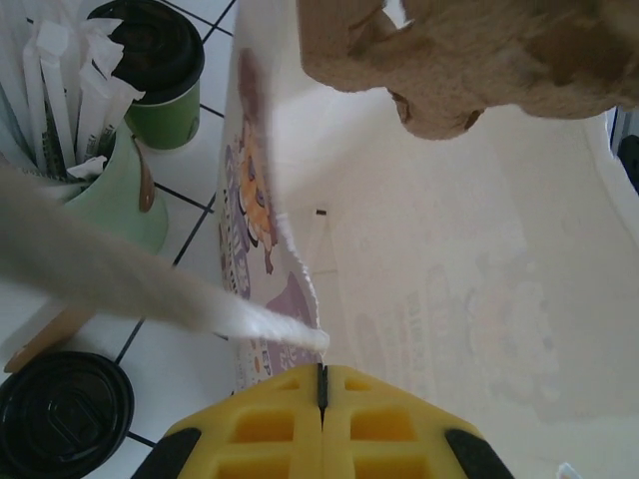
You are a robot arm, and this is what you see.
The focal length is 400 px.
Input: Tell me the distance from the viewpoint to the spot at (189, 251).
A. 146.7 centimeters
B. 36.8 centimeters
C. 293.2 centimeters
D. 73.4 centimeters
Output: B
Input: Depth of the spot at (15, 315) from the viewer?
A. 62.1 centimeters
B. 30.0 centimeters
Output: B
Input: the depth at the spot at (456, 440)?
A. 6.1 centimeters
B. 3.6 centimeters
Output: A
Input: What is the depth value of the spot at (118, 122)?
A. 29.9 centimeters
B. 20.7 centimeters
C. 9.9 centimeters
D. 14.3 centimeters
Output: B
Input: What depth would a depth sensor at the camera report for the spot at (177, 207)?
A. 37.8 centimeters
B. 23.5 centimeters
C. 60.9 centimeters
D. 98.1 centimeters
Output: A
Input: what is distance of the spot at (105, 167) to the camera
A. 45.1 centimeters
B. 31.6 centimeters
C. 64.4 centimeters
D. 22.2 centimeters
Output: D
